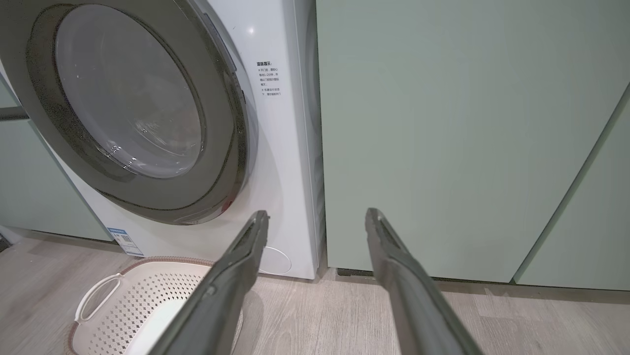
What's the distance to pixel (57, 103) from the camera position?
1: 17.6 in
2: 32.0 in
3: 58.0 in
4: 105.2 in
1
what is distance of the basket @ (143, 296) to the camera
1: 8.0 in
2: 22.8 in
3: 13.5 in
2
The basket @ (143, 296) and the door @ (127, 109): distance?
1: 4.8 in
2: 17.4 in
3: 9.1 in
2
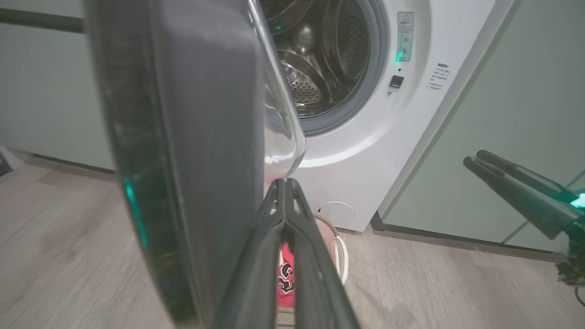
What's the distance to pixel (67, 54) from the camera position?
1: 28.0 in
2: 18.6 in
2
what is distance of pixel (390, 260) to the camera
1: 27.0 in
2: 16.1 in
1
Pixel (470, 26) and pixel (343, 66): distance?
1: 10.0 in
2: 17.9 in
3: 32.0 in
2
